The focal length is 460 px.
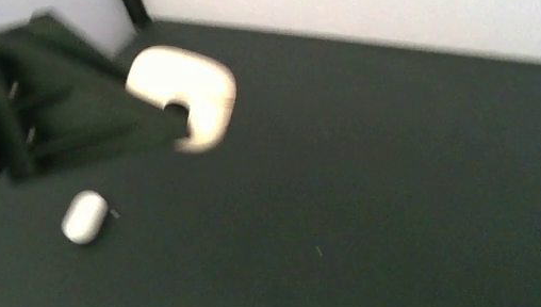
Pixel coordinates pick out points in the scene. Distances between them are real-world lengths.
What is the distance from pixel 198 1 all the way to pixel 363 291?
23.51 inches

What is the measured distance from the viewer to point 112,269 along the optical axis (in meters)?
0.494

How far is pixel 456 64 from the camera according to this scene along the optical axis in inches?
24.49

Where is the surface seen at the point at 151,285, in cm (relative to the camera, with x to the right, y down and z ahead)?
(-12.5, 13.8, 47.0)

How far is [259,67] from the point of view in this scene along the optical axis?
27.65 inches

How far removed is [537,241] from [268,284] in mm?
243

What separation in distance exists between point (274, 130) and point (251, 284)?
21.7 centimetres

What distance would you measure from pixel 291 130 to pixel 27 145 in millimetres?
422

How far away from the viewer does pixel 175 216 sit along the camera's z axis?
529 millimetres

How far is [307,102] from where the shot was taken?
0.625 m

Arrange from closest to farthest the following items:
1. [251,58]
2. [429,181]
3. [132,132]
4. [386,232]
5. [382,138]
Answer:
[132,132], [386,232], [429,181], [382,138], [251,58]

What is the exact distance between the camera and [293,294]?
0.438 m

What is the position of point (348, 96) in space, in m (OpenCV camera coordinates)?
(0.100, -0.074, 0.618)

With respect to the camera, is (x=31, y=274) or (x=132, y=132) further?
(x=31, y=274)

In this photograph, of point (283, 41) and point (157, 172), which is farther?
point (283, 41)

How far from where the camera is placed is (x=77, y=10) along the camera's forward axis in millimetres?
811

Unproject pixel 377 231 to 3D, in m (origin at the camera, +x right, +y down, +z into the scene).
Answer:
(0.104, 0.078, 0.469)

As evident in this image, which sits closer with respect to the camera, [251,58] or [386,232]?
[386,232]

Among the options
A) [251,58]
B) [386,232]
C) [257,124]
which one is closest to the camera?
[386,232]

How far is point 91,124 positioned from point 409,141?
1.368 feet

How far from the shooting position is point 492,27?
0.599 m

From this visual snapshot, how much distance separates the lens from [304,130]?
589 mm

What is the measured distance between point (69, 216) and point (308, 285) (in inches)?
11.74
